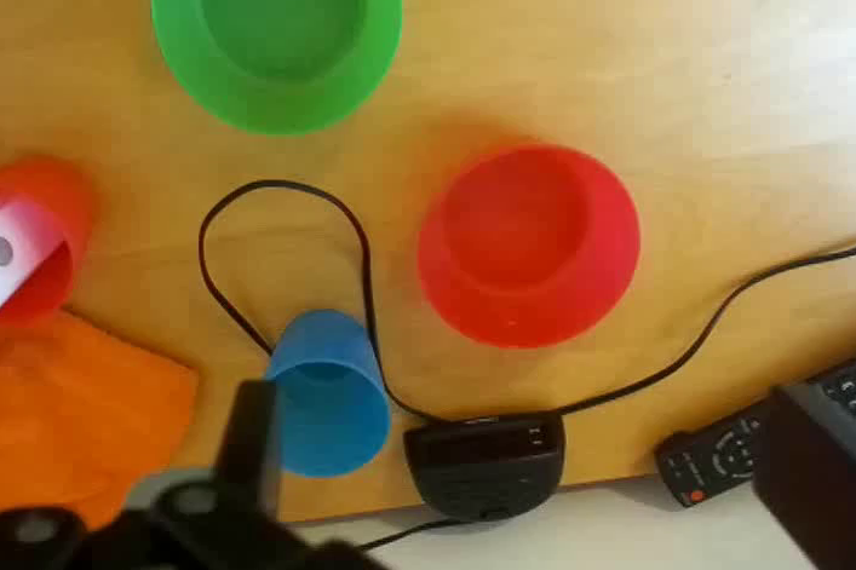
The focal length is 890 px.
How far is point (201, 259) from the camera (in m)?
0.532
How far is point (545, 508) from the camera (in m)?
0.613
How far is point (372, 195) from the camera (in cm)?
51.4
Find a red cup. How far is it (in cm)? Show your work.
Position in the image: (529, 235)
Edges: (419, 246), (639, 246)
Size in the image = 639 - 419 = 220 px
Physical size ≈ 12.5 cm
Depth = focal length · physical size / size in the image = 890 · 12.5 / 220 = 50.6 cm
